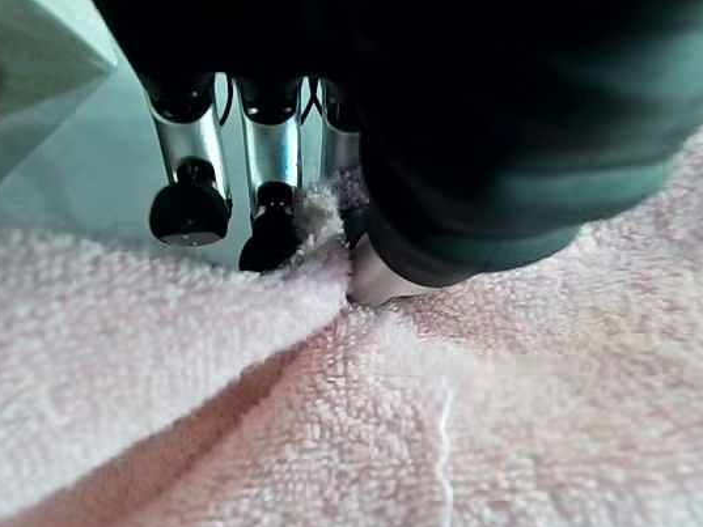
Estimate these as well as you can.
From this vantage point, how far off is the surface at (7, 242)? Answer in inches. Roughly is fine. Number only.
3
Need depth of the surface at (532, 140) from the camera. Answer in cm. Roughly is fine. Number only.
6
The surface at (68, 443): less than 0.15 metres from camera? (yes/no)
yes
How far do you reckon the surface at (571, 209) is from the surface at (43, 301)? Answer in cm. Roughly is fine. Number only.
10
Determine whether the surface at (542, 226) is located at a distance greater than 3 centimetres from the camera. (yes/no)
yes
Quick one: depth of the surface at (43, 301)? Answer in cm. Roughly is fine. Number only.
8
